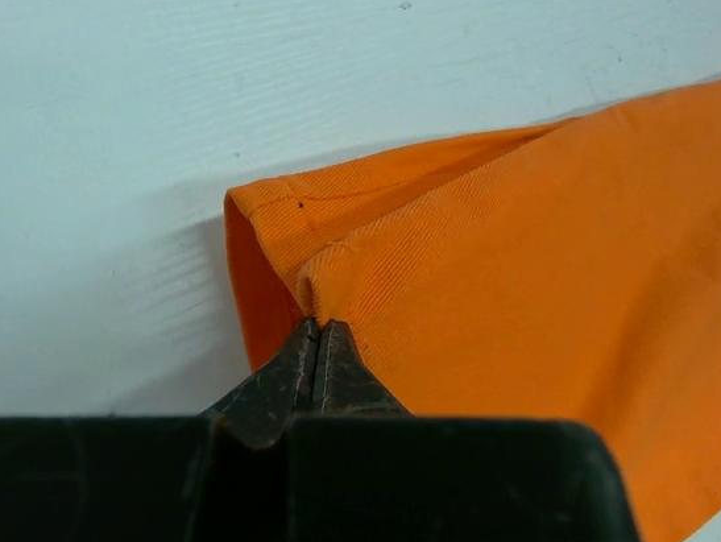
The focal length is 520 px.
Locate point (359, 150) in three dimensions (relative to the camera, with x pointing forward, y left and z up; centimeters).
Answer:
(24.0, 0.1, 5.5)

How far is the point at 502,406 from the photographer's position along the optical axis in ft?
0.76

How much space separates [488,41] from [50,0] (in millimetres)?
206

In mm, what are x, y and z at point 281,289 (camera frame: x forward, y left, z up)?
(195, 30, -7)

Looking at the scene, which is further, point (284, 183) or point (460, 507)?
point (284, 183)

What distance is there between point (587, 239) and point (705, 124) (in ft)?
0.43

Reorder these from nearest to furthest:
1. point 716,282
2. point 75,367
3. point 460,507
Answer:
point 460,507 → point 75,367 → point 716,282

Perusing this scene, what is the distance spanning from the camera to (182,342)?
7.92 inches

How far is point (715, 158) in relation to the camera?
0.33 m

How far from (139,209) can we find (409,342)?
0.394ft

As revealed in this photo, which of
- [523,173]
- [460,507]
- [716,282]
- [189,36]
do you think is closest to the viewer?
[460,507]

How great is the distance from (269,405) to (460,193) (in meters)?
0.17

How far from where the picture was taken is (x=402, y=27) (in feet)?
0.85

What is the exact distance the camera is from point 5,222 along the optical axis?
18.2 centimetres

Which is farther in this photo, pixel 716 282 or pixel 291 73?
pixel 716 282

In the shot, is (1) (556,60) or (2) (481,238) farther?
(1) (556,60)

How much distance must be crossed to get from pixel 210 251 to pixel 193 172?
0.03m

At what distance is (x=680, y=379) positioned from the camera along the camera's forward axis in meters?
0.28

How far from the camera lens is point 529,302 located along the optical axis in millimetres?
252

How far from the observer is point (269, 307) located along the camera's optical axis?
19.8 centimetres

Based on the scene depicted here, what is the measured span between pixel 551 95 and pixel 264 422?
27.4 centimetres

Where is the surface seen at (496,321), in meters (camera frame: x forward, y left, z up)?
(0.240, -0.062, -0.023)

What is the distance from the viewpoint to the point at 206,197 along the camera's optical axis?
211 mm
